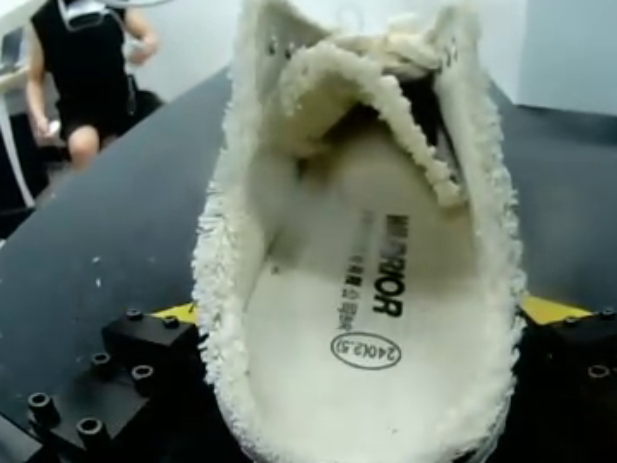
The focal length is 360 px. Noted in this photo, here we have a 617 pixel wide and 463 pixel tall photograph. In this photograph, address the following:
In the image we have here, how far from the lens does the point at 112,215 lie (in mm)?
191

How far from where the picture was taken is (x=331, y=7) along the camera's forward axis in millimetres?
1281

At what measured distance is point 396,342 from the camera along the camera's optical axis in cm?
8.6

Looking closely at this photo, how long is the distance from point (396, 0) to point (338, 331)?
1.49 metres

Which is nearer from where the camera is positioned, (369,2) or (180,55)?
(369,2)

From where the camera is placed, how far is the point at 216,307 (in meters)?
0.08

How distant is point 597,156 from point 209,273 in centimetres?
26.8

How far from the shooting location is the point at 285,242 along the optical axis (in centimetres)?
11.4

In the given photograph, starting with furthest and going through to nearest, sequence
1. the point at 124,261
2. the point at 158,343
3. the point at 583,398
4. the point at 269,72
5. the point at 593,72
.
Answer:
the point at 593,72 → the point at 124,261 → the point at 269,72 → the point at 158,343 → the point at 583,398

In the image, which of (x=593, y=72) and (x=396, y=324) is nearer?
(x=396, y=324)

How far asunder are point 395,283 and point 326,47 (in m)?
0.07

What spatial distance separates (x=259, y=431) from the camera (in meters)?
0.06

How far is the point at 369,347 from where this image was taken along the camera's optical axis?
0.09 metres

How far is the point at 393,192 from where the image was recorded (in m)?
0.12

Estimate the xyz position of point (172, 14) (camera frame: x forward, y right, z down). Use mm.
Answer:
(1434, -705, -984)

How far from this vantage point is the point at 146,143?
0.28 metres

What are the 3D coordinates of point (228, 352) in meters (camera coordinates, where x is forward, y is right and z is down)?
(0.072, -0.017, 0.025)

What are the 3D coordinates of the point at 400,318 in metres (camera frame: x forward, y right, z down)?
(0.092, 0.023, 0.023)

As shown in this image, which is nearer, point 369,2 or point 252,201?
point 252,201

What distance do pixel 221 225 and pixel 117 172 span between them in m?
0.20

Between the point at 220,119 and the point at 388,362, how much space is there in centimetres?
27.3

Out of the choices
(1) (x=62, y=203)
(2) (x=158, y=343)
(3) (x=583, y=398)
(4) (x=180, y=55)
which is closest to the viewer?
(3) (x=583, y=398)
